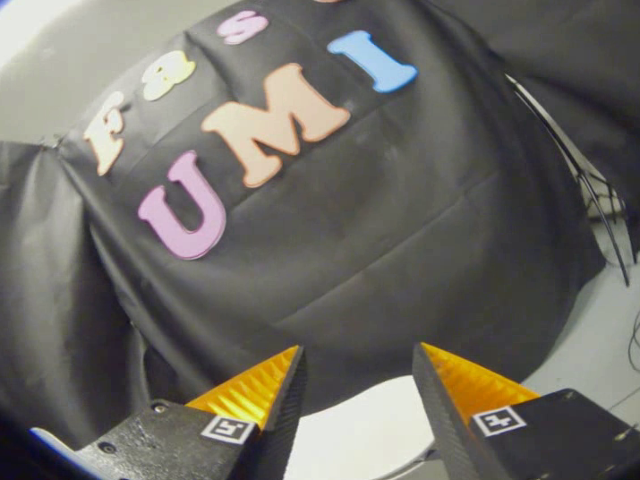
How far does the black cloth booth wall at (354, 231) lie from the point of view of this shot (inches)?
Estimated at 25.7in.
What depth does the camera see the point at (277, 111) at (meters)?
Depth: 0.694m.
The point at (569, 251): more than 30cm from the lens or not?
yep
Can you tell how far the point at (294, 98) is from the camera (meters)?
Looks like 0.683m.
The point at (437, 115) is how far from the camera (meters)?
Close to 0.604m.
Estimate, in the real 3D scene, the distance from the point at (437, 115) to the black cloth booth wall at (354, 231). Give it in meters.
Somewhere around 0.390m.
